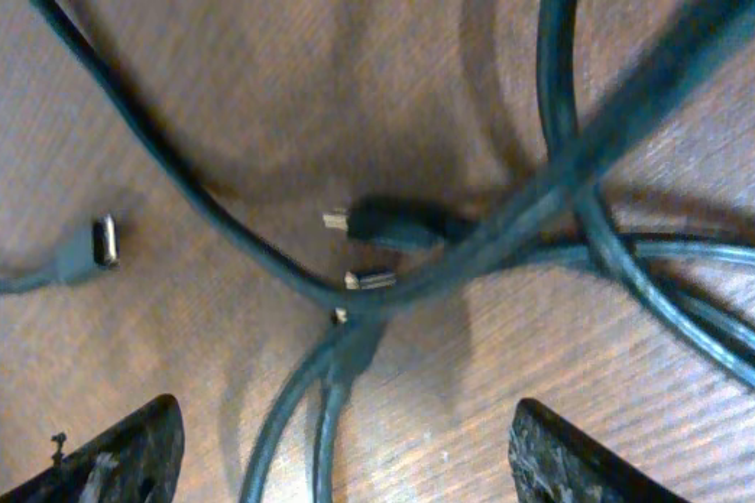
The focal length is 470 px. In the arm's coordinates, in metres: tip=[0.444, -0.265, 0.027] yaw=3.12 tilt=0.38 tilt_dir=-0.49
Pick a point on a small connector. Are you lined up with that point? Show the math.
Small connector: pixel (86, 255)
Spot straight below the gripper: (390, 357)
Offset right in the picture ≈ -0.098 m
Offset up in the picture ≈ 0.021 m
Picture right, in the arm's axes = (cos(yaw), sin(yaw)) = (cos(3.12), sin(3.12)) = (-1.000, 0.022)
Picture up, in the arm's axes = (-sin(yaw), cos(yaw)) = (-0.022, -1.000)
Move = offset right × picture right + offset up × picture up = -0.098 × (-1.000, 0.022) + 0.021 × (-0.022, -1.000) = (0.098, -0.023) m
New position = tip + move = (0.444, -0.265) + (0.098, -0.023) = (0.542, -0.288) m
Distance to move = √(0.098² + (-0.023)²) = 0.101 m
Lined up (within 0.02 m)? 0.101 ≥ 0.02, so no
